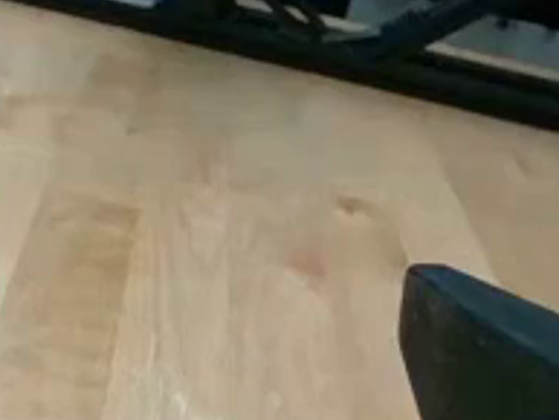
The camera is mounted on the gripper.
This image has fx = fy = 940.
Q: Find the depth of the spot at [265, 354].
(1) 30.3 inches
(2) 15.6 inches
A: 2
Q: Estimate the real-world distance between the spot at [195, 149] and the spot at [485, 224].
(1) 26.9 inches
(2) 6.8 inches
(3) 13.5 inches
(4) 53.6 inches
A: 2
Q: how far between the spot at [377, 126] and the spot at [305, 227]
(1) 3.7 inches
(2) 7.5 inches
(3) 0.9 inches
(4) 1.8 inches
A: 2
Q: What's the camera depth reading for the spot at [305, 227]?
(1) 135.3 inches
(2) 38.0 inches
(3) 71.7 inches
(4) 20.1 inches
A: 4
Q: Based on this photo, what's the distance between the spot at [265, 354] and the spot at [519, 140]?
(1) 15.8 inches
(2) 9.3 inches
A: 1
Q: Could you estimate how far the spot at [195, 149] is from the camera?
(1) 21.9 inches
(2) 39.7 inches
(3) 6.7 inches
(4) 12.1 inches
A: 1
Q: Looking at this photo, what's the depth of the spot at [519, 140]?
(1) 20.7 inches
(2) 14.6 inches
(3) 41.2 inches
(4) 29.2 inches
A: 4
